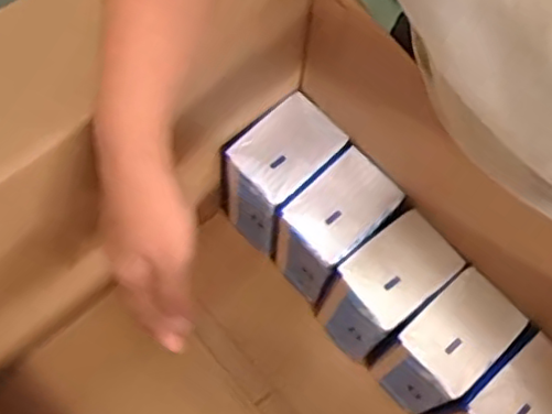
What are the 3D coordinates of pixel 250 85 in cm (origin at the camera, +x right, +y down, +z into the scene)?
(-2.0, -9.4, 53.4)

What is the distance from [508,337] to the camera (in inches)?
20.53

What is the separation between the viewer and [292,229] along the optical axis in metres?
0.545

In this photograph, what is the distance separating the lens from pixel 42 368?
0.615 m

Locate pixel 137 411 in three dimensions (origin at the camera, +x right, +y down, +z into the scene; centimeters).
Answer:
(-12.3, 18.1, 61.5)

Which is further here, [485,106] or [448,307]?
[448,307]

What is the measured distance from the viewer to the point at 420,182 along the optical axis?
1.783 feet

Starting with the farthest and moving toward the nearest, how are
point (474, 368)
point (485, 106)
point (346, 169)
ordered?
point (346, 169) → point (474, 368) → point (485, 106)

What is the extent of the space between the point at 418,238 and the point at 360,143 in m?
0.091

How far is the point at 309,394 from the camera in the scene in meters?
0.635

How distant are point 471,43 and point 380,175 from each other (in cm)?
34.7

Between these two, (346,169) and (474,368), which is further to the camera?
(346,169)

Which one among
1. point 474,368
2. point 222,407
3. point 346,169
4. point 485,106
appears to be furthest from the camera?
point 222,407

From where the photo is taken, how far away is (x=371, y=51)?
479mm

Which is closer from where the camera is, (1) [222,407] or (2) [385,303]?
(2) [385,303]

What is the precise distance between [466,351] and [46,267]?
0.319 m

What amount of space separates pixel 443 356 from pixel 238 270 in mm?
228

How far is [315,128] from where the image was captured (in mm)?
578

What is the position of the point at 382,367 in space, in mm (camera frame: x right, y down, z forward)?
(93, 139, 594)

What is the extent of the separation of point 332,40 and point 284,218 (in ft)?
0.468

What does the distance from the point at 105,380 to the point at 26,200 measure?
25.3cm

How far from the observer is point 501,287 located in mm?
533

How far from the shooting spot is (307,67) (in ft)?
1.787
